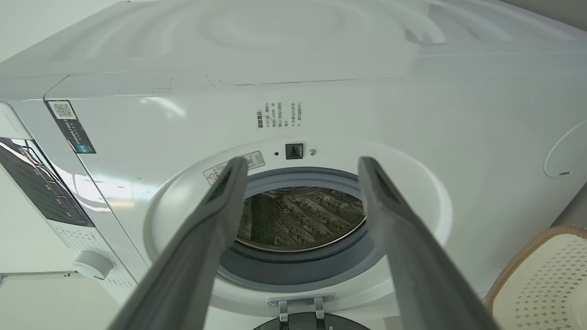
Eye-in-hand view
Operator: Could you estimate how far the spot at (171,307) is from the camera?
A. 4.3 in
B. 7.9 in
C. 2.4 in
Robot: C
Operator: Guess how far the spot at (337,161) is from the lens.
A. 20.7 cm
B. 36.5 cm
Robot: B
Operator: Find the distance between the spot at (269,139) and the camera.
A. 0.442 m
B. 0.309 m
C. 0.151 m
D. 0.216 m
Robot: B
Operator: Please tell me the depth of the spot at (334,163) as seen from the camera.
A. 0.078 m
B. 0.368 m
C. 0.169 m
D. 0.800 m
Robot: B
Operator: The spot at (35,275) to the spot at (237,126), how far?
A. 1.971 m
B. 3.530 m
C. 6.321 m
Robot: A
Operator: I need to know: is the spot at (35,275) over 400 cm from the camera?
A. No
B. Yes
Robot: A
